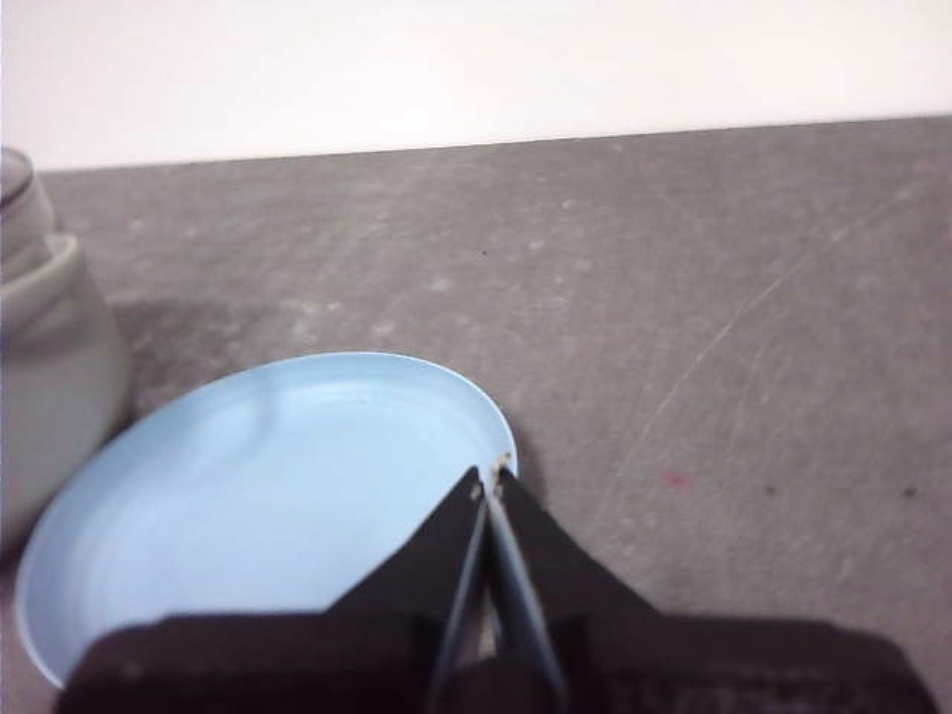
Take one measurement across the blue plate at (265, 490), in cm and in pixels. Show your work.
Physical size ≈ 20.1 cm
Opposite edges: (20, 566), (506, 424)
Size in pixels = √((506 - 20)² + (566 - 424)²) = 506 px
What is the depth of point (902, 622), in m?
0.226
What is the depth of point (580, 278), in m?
0.459
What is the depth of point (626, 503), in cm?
28.5
